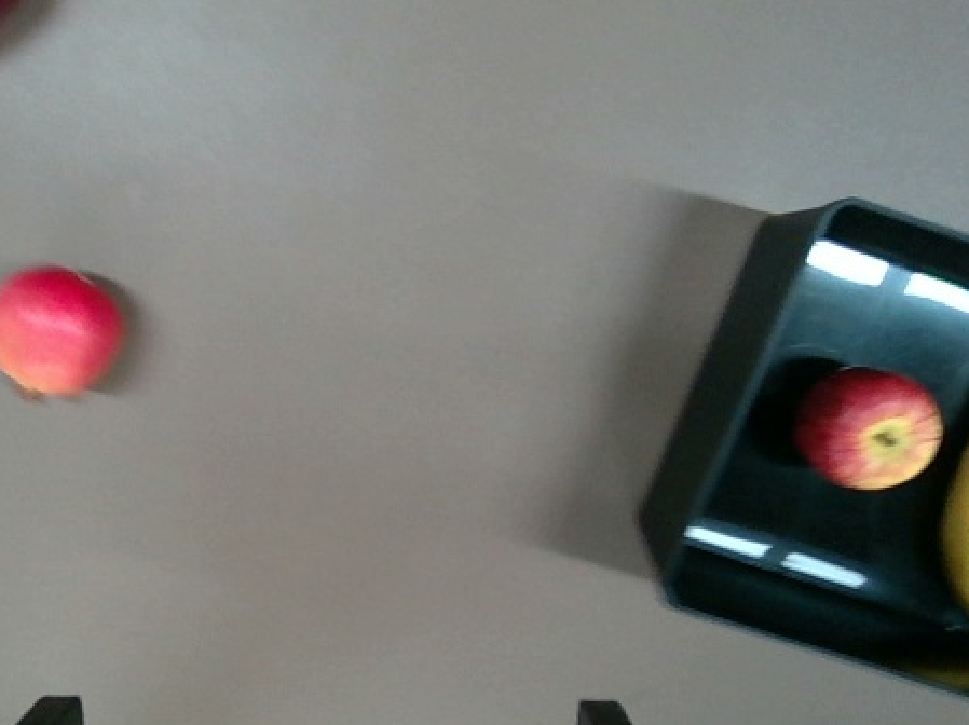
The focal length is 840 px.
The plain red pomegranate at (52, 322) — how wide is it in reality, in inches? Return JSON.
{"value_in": 3.1}
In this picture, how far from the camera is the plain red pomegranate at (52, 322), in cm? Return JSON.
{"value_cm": 49.8}
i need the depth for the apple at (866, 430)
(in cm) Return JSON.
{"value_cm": 48.4}
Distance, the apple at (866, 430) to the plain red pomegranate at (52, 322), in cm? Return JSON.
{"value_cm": 48.3}
